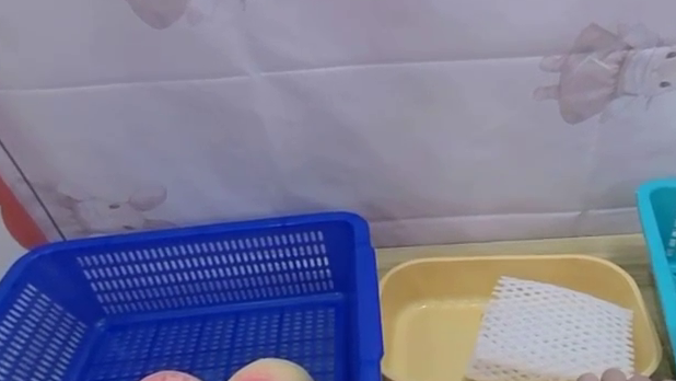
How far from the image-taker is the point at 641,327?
40.6 cm

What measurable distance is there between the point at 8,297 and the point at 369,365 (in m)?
0.36

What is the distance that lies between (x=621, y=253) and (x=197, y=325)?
0.49 m

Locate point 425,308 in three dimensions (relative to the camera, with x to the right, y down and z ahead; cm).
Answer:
(8.5, 12.8, 50.2)

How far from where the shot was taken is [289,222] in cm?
55.3

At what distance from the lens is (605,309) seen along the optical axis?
1.412 ft

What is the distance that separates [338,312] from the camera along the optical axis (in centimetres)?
55.6

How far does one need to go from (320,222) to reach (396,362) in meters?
0.17

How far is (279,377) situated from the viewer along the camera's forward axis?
41.0cm

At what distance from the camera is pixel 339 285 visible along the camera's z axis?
0.57 metres

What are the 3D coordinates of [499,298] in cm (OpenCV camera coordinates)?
(14.8, 11.0, 46.0)

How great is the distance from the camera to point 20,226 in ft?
2.09

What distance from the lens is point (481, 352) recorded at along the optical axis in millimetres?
433

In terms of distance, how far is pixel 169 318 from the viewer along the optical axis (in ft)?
1.94

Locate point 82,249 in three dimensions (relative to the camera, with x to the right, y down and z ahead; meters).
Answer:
(-0.260, 0.071, 0.580)
